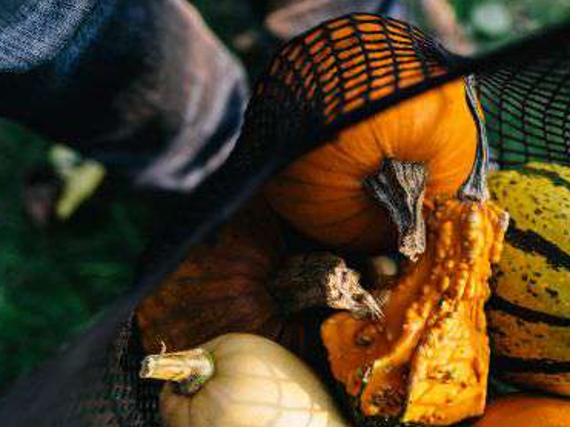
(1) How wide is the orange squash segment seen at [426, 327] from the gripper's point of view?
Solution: 89 mm
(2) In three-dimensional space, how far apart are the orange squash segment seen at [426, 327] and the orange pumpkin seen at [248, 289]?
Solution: 126 mm
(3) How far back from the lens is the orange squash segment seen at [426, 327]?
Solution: 640 mm
